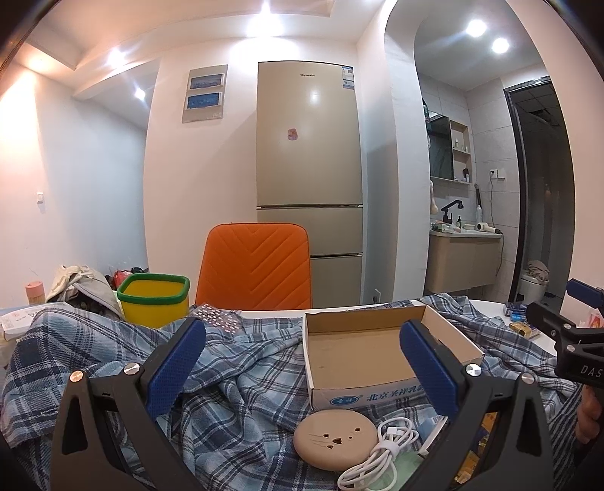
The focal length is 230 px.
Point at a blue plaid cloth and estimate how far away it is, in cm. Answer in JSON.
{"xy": [242, 403], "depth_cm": 20.4}
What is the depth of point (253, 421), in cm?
18.5
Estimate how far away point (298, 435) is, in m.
0.166
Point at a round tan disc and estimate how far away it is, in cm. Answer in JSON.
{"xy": [334, 439], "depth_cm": 16.2}
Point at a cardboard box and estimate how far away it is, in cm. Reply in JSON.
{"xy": [357, 365], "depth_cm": 30.0}
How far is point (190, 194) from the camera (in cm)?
148.3
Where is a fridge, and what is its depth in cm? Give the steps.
Position in the image: (309, 181)
Edge pixels: (256, 185), (361, 183)
Size in the image = √((361 - 256)² + (185 - 183)²) = 105 px
Real size ≈ 51.3 cm
Depth = focal length × real size / size in the image = 230 × 51.3 / 105 = 112.4 cm
